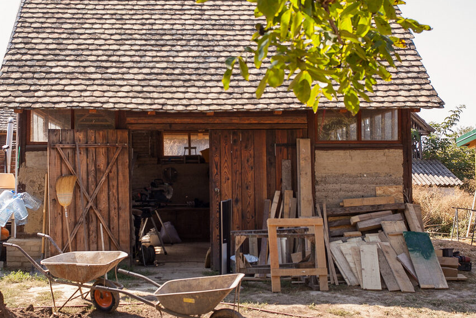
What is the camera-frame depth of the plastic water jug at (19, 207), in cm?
829.7
